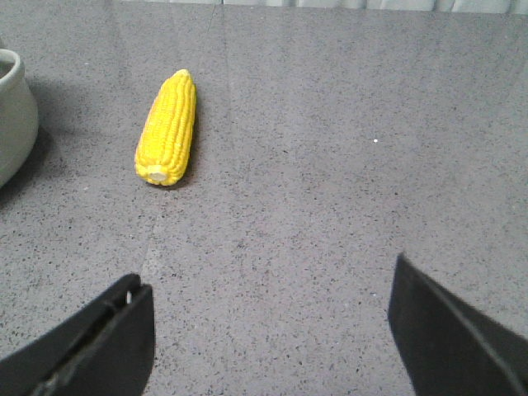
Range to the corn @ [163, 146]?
Approx. 393 mm.
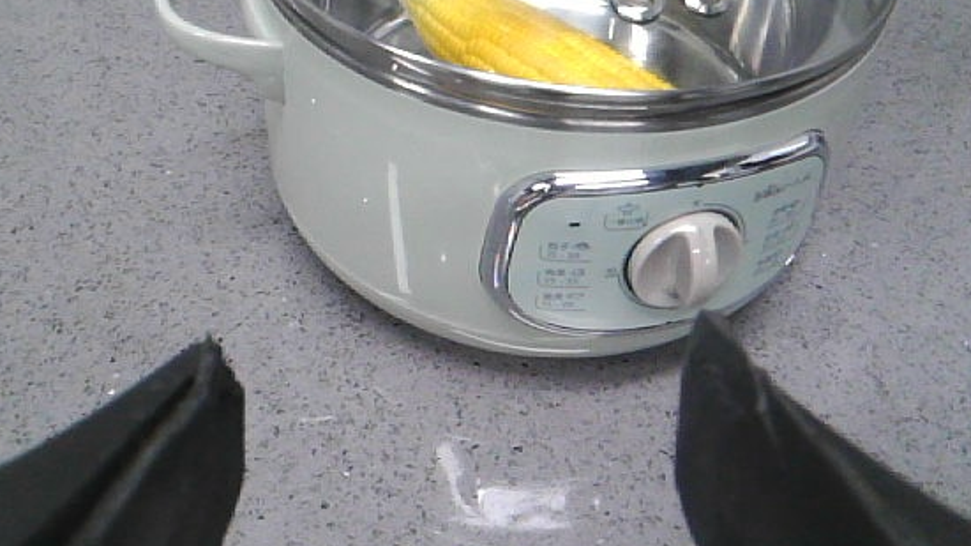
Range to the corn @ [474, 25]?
Approx. 360 mm.
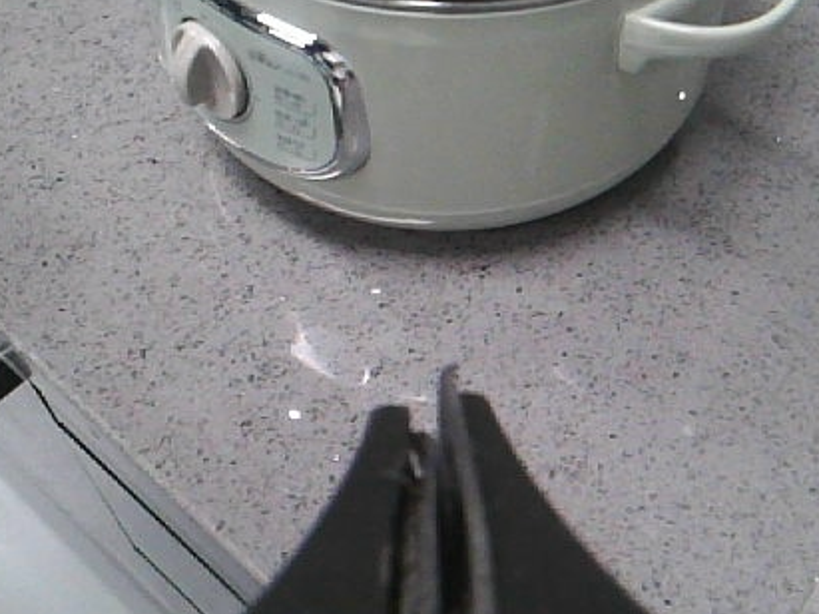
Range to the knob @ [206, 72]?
Approx. 362 mm.
